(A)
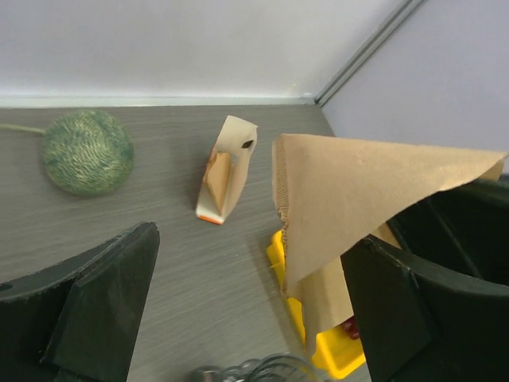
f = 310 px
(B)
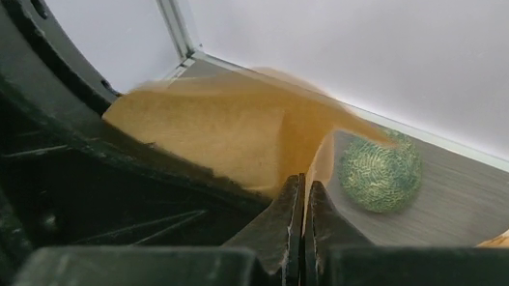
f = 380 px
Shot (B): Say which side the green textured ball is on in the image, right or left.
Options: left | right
right
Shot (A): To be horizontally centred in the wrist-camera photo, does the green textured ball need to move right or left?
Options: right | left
right
